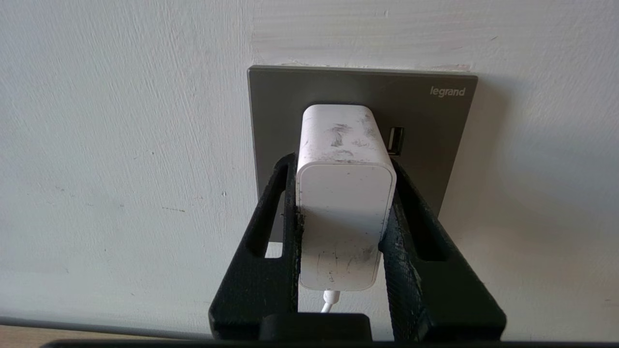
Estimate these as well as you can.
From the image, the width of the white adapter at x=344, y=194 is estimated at 0.029 m.
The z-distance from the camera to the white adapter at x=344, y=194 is 0.096 m.
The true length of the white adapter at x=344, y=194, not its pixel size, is 0.072 m.
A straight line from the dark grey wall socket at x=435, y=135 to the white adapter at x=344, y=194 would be 0.062 m long.
